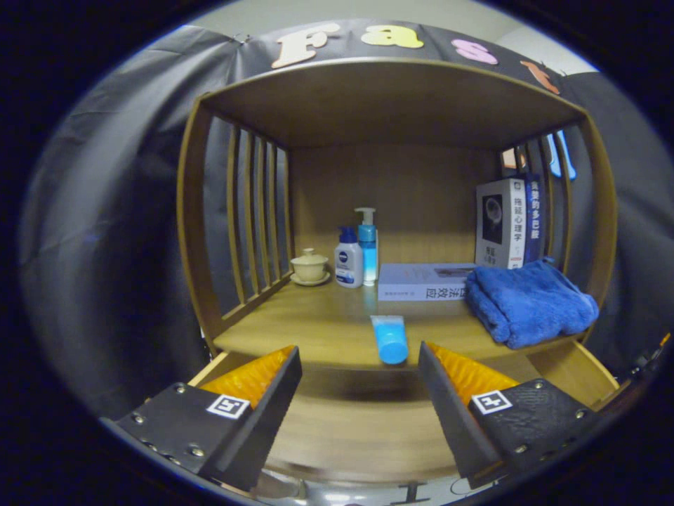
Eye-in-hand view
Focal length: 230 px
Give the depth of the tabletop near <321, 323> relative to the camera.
About 31.2 cm.
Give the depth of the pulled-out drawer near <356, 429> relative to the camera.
About 21.2 cm.
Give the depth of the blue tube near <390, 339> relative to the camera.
About 20.4 cm.
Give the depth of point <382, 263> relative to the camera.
About 52.9 cm.
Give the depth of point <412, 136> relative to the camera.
About 41.5 cm.
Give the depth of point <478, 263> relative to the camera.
About 46.4 cm.
